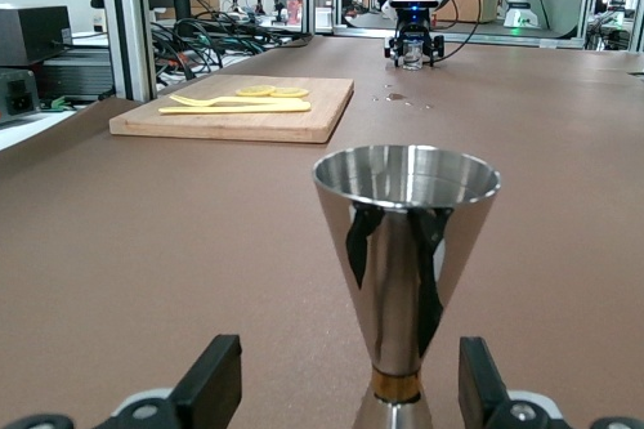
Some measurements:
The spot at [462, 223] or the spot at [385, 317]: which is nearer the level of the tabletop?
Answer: The spot at [385, 317].
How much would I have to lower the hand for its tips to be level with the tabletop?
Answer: 4.5 centimetres.
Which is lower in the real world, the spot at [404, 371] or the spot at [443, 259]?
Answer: The spot at [404, 371].
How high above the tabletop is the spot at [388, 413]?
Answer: 4.6 centimetres.
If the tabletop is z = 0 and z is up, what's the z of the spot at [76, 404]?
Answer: 0.0 centimetres.
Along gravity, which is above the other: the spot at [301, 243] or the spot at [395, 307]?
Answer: The spot at [395, 307].
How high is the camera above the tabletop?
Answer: 15.8 centimetres.
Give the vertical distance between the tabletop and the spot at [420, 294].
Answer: 9.1 centimetres.
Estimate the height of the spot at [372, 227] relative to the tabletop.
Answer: 10.9 centimetres.
